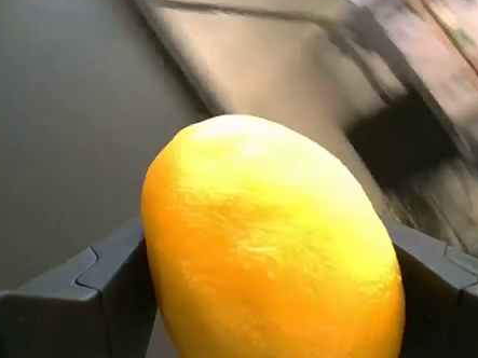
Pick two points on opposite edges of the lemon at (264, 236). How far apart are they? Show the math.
Actual size ≈ 5.1 cm
Edge pixels: (145, 236), (388, 236)
Apparent size = 388 - 145 = 243 px
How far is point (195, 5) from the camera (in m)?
2.15
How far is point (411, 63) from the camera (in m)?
2.54
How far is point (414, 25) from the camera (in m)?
2.47
